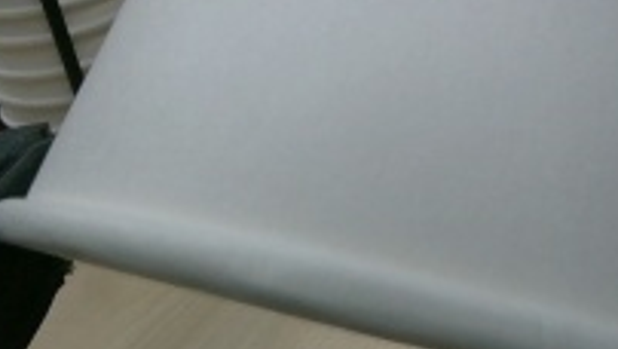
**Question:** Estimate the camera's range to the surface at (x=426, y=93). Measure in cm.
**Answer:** About 6.4 cm.

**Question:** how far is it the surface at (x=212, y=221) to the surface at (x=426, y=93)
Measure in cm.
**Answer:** About 2.4 cm.

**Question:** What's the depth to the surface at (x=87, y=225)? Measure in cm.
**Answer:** About 6.5 cm.

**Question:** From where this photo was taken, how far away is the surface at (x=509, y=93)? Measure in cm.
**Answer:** About 6.4 cm.

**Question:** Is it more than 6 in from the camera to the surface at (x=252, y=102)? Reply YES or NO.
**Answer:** NO.

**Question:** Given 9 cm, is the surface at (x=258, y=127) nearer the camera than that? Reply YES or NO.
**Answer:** YES.

